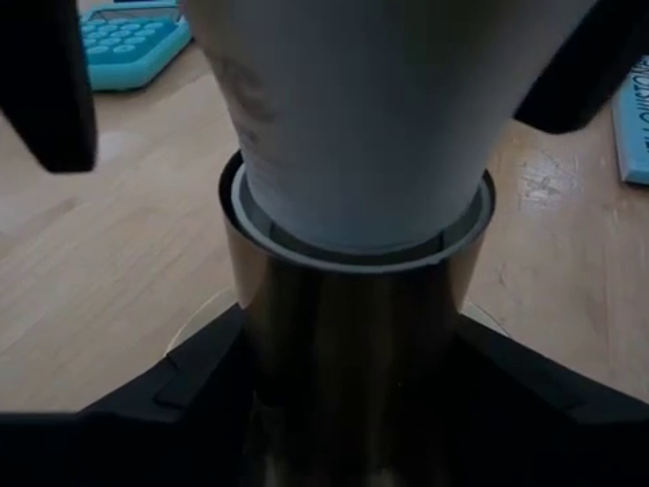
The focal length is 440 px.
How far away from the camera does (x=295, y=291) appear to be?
2.48 inches

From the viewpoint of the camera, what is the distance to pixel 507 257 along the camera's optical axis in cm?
15.6

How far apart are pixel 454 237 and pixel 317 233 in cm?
2.0

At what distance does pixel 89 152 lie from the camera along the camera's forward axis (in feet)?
0.185

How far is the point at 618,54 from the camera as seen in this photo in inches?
2.53

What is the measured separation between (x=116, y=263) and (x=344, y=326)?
0.409 feet

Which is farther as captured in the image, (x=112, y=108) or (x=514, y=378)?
(x=112, y=108)

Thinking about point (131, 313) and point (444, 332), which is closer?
point (444, 332)

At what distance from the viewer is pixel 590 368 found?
0.400 ft

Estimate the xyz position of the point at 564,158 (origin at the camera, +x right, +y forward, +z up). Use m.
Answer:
(0.109, 0.205, 0.038)

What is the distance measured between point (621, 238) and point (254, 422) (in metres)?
0.144

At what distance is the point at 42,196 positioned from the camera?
19.8 centimetres

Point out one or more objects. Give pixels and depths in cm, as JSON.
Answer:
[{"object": "brass-coloured socket", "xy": [353, 337], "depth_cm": 6.7}, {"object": "lightbulb", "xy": [357, 122], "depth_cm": 4.8}]

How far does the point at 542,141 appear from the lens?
0.715 feet

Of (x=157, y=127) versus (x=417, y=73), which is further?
(x=157, y=127)

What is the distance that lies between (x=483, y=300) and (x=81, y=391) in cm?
12.3

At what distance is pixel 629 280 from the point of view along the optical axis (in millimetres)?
146

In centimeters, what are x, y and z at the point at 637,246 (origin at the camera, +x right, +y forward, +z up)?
(10.9, 15.8, -0.1)
